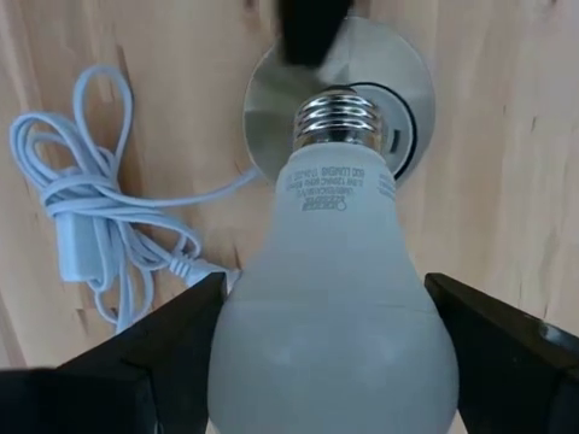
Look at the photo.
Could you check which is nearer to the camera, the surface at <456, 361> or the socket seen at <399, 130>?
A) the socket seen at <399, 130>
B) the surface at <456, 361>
B
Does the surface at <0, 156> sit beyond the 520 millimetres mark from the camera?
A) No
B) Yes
A
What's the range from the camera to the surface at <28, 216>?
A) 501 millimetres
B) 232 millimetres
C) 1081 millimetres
B
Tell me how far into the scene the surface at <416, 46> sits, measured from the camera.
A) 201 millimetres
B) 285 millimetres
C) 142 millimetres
A
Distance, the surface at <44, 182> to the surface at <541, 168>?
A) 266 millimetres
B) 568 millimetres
A
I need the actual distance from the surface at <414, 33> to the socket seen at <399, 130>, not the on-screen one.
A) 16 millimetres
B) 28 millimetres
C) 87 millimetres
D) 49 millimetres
D
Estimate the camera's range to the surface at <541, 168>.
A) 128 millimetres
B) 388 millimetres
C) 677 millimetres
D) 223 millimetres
D
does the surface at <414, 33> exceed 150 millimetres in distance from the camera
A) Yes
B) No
A
